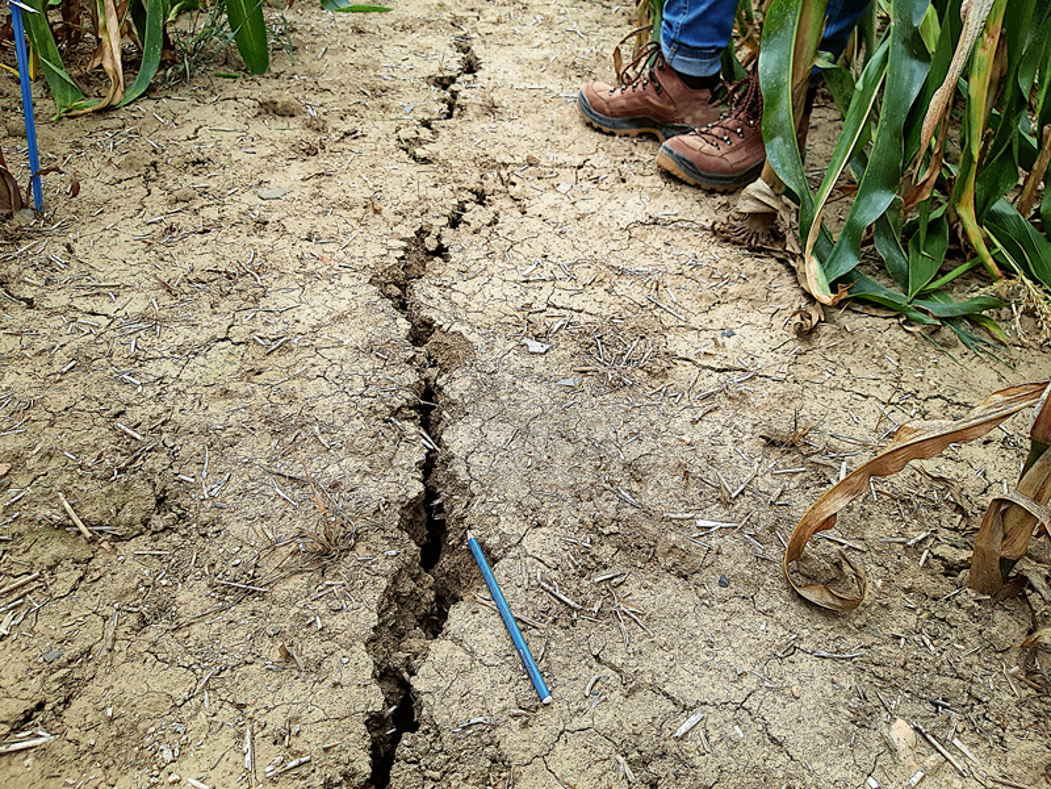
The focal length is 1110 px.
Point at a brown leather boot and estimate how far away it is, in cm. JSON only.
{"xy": [647, 100], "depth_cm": 196.0}
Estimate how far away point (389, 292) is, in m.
1.643
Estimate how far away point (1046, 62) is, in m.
1.593
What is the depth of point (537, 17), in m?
2.374
